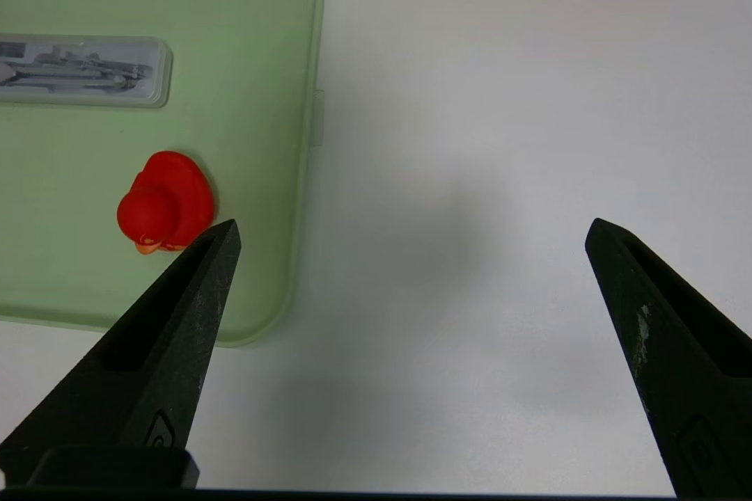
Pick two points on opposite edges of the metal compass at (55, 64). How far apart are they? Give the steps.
True span ≈ 2.1 cm
Edge pixels: (55, 88), (56, 50)
Span in the image = √((56 - 55)² + (88 - 50)²) = 38 px
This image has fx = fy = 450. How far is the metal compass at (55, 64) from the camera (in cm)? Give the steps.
Distance from the camera = focal length · true span / span in the image = 450 · 2.1 / 38 = 24.9 cm
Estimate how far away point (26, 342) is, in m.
0.256
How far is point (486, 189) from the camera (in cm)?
22.8
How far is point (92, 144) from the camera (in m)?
0.257
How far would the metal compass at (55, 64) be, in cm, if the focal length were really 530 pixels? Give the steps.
Distance from the camera = focal length · true span / span in the image = 530 · 2.1 / 38 = 29.3 cm
